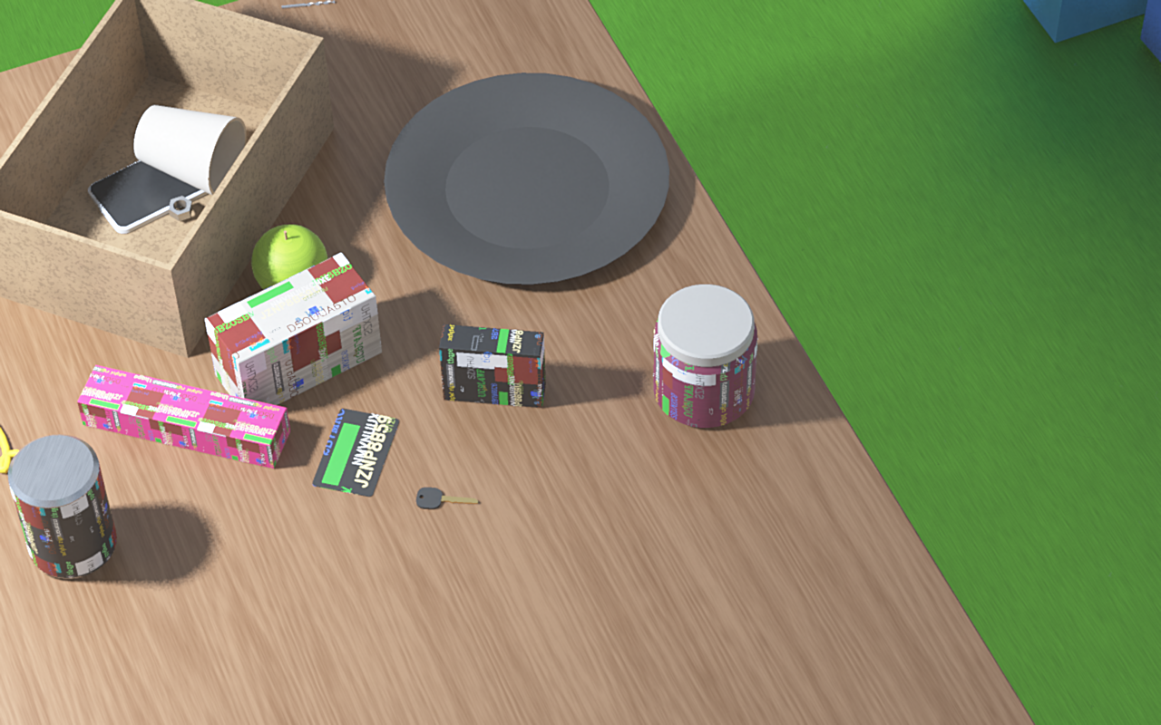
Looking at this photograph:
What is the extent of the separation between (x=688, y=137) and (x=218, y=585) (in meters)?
1.412

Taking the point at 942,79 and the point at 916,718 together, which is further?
the point at 942,79

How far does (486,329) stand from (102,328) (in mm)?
361

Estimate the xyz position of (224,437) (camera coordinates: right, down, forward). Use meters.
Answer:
(-0.304, 0.064, 2.446)

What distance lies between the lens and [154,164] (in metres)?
2.630

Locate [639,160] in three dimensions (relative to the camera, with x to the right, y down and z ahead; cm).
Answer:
(5.4, -18.7, 266.2)

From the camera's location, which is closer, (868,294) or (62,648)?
(62,648)

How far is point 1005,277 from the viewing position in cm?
349.1

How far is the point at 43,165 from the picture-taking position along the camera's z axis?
102.40 inches

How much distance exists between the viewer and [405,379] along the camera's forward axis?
252.2 centimetres

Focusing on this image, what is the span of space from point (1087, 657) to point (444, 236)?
3.195 feet

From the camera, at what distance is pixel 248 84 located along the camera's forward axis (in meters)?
2.704

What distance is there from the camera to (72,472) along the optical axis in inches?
91.60

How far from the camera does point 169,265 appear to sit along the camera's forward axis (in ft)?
8.039

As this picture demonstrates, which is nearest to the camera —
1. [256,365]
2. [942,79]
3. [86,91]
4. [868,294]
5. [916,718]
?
[916,718]

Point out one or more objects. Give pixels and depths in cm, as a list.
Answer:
- key (436, 498): 243.7 cm
- plate (526, 178): 266.3 cm

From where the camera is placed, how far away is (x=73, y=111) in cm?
262.4

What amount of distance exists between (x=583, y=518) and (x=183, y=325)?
0.396 meters
